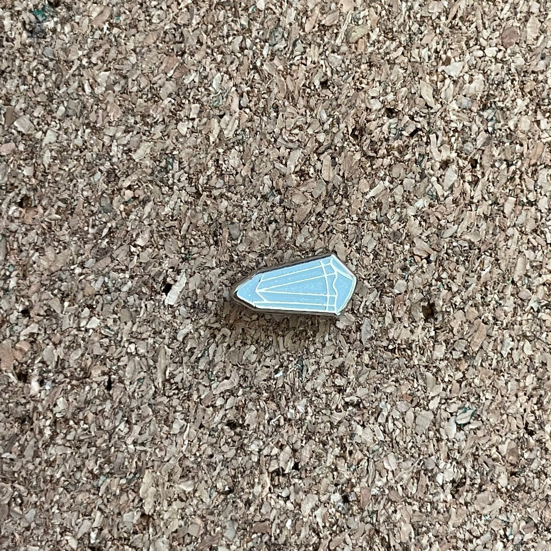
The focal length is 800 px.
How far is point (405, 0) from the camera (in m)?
0.134
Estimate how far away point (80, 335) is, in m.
0.126
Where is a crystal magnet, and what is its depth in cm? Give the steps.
Position in the image: (299, 287)
Opposite edges: (230, 293), (355, 283)
Size in the image = sqrt((355 - 230)^2 + (293 - 283)^2) = 125 px
Physical size: about 2.0 cm
Distance from the camera = focal length * physical size / size in the image = 800 * 2.0 / 125 = 12.8 cm
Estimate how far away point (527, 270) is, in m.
0.137
